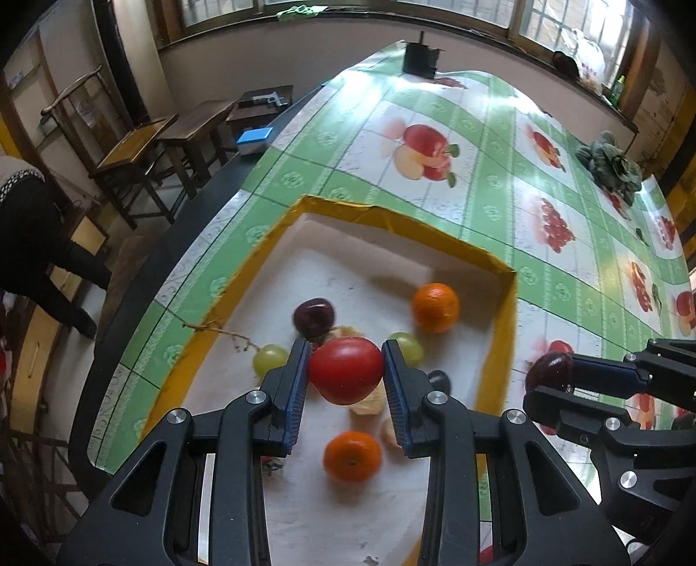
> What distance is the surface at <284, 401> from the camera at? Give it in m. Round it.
0.08
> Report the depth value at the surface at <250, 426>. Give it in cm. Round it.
7
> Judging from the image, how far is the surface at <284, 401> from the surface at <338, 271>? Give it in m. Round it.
0.15
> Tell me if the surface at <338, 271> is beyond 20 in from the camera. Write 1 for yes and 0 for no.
0
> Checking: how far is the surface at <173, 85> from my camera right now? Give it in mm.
1068
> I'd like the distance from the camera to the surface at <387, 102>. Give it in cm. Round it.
28
